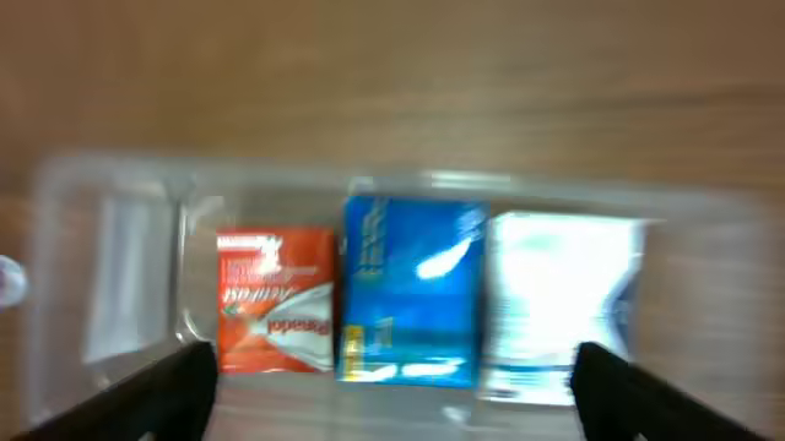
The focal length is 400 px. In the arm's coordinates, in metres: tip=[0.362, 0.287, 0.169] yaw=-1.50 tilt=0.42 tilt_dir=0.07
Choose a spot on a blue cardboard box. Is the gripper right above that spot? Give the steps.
Blue cardboard box: pixel (411, 294)
Spot straight below the gripper: (389, 277)
Gap right in the image ≈ 0.012 m
Gap up in the image ≈ -0.010 m
Image right, in the arm's axes = (cos(yaw), sin(yaw)) = (cos(-1.50), sin(-1.50)) = (0.071, -0.997)
Image up, in the arm's axes = (-sin(yaw), cos(yaw)) = (0.997, 0.071)
Move = gap right · image right + gap up · image up = 0.012 · (0.071, -0.997) + (-0.010) · (0.997, 0.071) = (-0.009, -0.013) m
New position = tip + move = (0.362, 0.287) + (-0.009, -0.013) = (0.353, 0.274) m
Length of the move = √((-0.009)² + (-0.013)²) = 0.016 m
Lined up (within 0.02 m)? 0.016 < 0.02, so yes
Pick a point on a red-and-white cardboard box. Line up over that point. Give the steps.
Red-and-white cardboard box: pixel (276, 300)
Spot straight below the gripper: (389, 277)
Gap right in the image ≈ -0.066 m
Gap up in the image ≈ -0.014 m
Image right, in the arm's axes = (cos(yaw), sin(yaw)) = (cos(-1.50), sin(-1.50)) = (0.071, -0.997)
Image up, in the arm's axes = (-sin(yaw), cos(yaw)) = (0.997, 0.071)
Move = gap right · image right + gap up · image up = -0.066 · (0.071, -0.997) + (-0.014) · (0.997, 0.071) = (-0.019, 0.065) m
New position = tip + move = (0.362, 0.287) + (-0.019, 0.065) = (0.343, 0.352) m
Length of the move = √((-0.019)² + 0.065²) = 0.068 m
Lined up already (within 0.02 m)? 0.068 ≥ 0.02, so no
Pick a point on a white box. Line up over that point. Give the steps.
White box: pixel (558, 300)
Spot straight below the gripper: (389, 277)
Gap right in the image ≈ 0.094 m
Gap up in the image ≈ -0.011 m
Image right, in the arm's axes = (cos(yaw), sin(yaw)) = (cos(-1.50), sin(-1.50)) = (0.071, -0.997)
Image up, in the arm's axes = (-sin(yaw), cos(yaw)) = (0.997, 0.071)
Move = gap right · image right + gap up · image up = 0.094 · (0.071, -0.997) + (-0.011) · (0.997, 0.071) = (-0.004, -0.094) m
New position = tip + move = (0.362, 0.287) + (-0.004, -0.094) = (0.358, 0.193) m
Length of the move = √((-0.004)² + (-0.094)²) = 0.094 m
Lined up already (within 0.02 m)? 0.094 ≥ 0.02, so no
